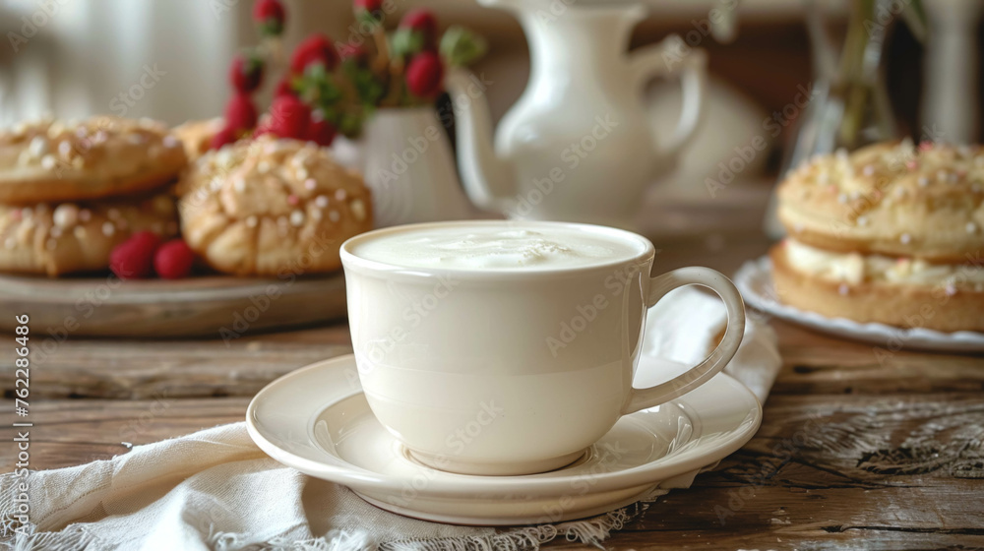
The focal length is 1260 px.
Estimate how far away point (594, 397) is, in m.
0.363
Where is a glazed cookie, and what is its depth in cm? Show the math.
Location: (273, 207)
Edge pixels: (180, 207), (371, 211)
Span in pixels = sqrt((371 - 180)^2 + (211 - 207)^2) = 191 px
Physical span ≈ 8.9 cm
Depth = focal length * physical span / span in pixels = 1260 * 8.9 / 191 = 58.7 cm
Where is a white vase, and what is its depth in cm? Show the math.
Location: (411, 168)
Edge pixels: (386, 109), (433, 220)
Span in pixels = sqrt((433 - 386)^2 + (220 - 109)^2) = 121 px
Physical span ≈ 6.6 cm
Depth = focal length * physical span / span in pixels = 1260 * 6.6 / 121 = 68.7 cm
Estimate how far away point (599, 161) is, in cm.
68.2
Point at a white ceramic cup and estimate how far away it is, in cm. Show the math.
Location: (513, 351)
Edge pixels: (356, 360), (740, 336)
Span in pixels = sqrt((740 - 356)^2 + (360 - 336)^2) = 385 px
Physical span ≈ 10.9 cm
Depth = focal length * physical span / span in pixels = 1260 * 10.9 / 385 = 35.7 cm
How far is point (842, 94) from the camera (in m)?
0.738
